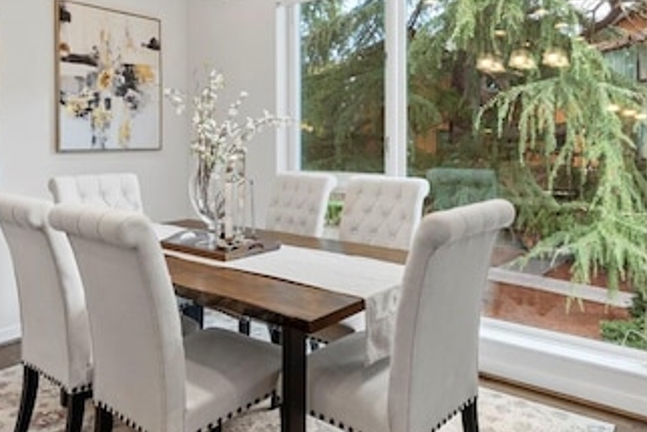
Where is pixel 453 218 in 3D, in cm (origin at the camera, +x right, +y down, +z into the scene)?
(33, 0, 139)

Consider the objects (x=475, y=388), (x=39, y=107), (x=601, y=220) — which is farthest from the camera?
(x=39, y=107)

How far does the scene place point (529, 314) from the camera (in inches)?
116

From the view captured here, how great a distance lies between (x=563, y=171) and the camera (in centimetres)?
269

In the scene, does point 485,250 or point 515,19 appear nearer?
point 485,250

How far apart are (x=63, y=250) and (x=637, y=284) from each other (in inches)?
95.1

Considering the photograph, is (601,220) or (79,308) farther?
(601,220)

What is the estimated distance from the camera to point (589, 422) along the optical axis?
7.88 feet

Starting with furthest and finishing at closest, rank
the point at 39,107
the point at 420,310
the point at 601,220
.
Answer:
the point at 39,107
the point at 601,220
the point at 420,310

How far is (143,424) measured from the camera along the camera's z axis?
1.68 metres

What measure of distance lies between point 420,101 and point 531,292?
121 centimetres

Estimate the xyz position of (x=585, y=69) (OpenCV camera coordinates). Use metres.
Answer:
(1.28, -0.71, 2.54)

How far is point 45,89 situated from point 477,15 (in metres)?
2.67

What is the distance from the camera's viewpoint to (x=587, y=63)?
2536 mm

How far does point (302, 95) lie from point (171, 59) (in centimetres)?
114

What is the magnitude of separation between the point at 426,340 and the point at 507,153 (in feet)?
5.32

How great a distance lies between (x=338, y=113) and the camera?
11.7 feet

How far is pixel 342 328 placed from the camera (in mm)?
2344

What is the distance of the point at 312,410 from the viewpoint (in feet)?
5.77

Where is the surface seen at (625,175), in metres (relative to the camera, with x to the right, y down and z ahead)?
(1.42, -0.19, 2.50)

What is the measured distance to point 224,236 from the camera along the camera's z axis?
2.42m

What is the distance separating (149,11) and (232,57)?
705mm
